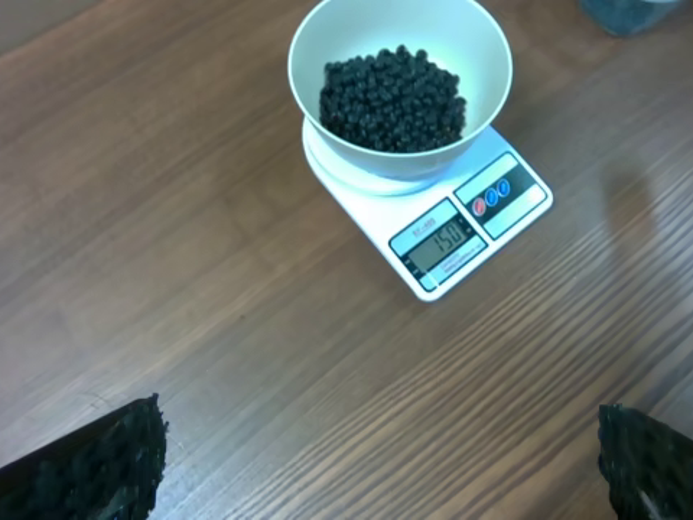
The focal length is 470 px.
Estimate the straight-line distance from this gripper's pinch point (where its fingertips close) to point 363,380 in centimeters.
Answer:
28.6

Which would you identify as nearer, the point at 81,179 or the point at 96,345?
the point at 96,345

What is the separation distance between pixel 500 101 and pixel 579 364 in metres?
0.22

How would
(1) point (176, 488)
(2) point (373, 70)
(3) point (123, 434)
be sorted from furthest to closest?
(2) point (373, 70)
(1) point (176, 488)
(3) point (123, 434)

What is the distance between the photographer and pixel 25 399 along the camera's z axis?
39.3cm

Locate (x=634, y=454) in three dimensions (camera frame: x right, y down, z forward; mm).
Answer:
(54, 37, 82)

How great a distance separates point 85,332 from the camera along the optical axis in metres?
0.41

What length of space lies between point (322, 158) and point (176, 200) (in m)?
0.14

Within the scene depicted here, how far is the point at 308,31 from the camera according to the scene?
1.199 ft

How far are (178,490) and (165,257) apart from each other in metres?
0.19

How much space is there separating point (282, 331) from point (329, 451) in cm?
10.1

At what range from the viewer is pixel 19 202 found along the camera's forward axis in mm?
452

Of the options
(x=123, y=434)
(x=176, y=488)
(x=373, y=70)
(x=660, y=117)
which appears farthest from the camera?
(x=660, y=117)

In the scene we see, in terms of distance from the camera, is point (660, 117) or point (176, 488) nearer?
point (176, 488)

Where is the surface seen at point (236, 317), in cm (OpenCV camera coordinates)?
(-9.0, 4.7, 39.9)

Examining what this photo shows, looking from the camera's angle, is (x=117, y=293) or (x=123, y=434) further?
(x=117, y=293)

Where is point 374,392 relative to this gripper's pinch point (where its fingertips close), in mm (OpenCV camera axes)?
(14, 70, 275)

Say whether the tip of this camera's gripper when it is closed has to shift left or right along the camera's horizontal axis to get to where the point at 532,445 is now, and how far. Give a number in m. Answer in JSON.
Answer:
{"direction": "right", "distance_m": 0.135}

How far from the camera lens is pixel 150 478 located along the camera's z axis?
0.314ft

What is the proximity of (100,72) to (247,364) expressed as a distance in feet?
1.10

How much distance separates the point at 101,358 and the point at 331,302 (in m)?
0.19

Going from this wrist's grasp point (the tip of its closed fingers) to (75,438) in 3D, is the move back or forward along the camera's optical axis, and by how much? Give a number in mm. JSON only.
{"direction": "back", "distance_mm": 17}

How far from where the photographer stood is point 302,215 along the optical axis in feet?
1.39

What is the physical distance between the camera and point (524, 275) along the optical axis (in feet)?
1.28

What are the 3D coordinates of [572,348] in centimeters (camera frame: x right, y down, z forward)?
(18.5, 7.3, 36.7)

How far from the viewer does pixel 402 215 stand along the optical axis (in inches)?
15.35

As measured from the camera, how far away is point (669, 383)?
35.2 cm
